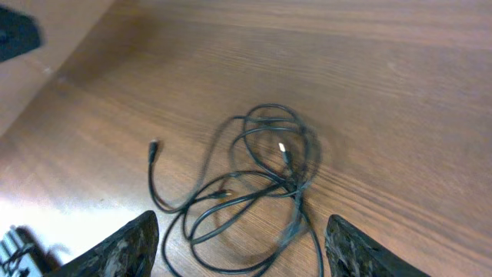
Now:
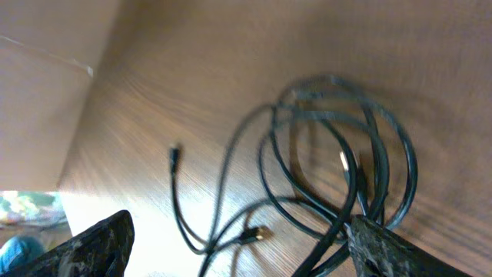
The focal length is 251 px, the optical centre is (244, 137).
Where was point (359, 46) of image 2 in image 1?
[296, 92]
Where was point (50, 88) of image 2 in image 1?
out of view
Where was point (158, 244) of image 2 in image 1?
[128, 219]
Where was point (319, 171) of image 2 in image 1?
[271, 156]
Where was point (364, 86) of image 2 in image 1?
[298, 112]
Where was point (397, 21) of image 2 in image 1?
[315, 83]
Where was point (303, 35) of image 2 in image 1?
[265, 80]
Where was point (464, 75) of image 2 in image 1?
[342, 112]
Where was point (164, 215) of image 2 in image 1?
[137, 195]
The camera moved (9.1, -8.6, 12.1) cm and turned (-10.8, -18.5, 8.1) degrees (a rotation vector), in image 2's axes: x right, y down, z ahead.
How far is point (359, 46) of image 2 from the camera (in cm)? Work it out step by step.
In image 1: (296, 92)
Lens distortion: small
Without the rotation = (296, 92) rotated by (10.8, 18.5, -8.1) degrees = (384, 16)
Disparity in y = 16 − 46 = -30 px
Pixels from centre = 16 − 137 = -121 px
Depth = (focal length × move down − pixels from centre × move ahead) / disparity = (251 × (-8.6) − (-121) × 12.1) / (-30) = (-2158.6 − (-1464.1)) / (-30) = -694.5 / (-30) = 23.1 cm
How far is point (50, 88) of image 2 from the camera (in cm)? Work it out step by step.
In image 1: out of view, so can't triangulate
Depth ≈ 70.6 cm
